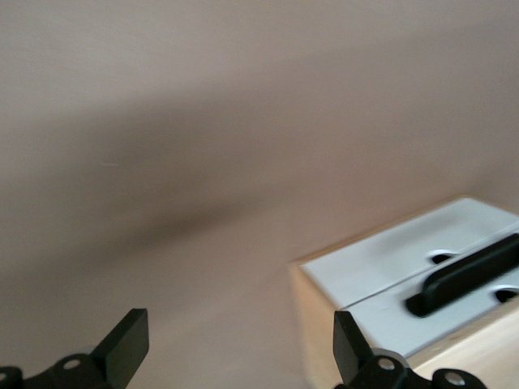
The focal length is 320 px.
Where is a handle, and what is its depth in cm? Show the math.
Position in the image: (470, 275)
Endpoints: (456, 261), (473, 290)
Span in the image = √((473 − 456)² + (290 − 261)²) = 34 px
True span ≈ 3.8 cm
Distance from the camera = focal length × true span / span in the image = 320 × 3.8 / 34 = 35.8 cm
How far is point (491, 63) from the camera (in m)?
0.463
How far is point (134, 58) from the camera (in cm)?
29.8
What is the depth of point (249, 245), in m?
0.418
